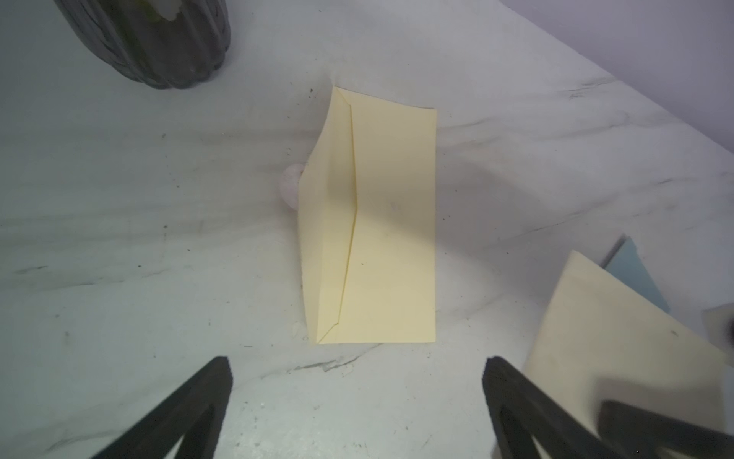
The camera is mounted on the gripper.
Input: From the tips of the fingers, how far is it to the flower vase?
A) 18 inches
B) 9 inches
Output: B
Input: how far from the cream envelope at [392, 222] are the gripper tips right now
A) 14 inches
B) 29 inches
C) 7 inches
Output: C
